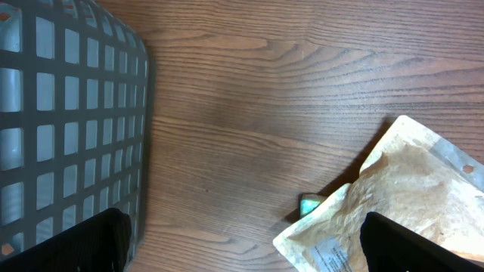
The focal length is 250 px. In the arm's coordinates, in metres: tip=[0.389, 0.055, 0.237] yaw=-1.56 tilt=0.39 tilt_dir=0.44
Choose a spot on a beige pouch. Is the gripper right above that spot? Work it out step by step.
Beige pouch: pixel (417, 185)
Where the gripper would land: (272, 144)
Gap right in the picture ≈ 0.144 m
Gap up in the picture ≈ -0.026 m
Picture right, in the arm's axes = (cos(yaw), sin(yaw)) = (cos(-1.56), sin(-1.56)) = (0.011, -1.000)
Picture up, in the arm's axes = (-sin(yaw), cos(yaw)) = (1.000, 0.011)
Move = gap right × picture right + gap up × picture up = 0.144 × (0.011, -1.000) + (-0.026) × (1.000, 0.011) = (-0.024, -0.144) m
Goal = tip + move = (0.389, 0.055) + (-0.024, -0.144) = (0.365, -0.089) m
Distance to move = √((-0.024)² + (-0.144)²) = 0.146 m
Lined up (within 0.02 m)? 0.146 ≥ 0.02, so no
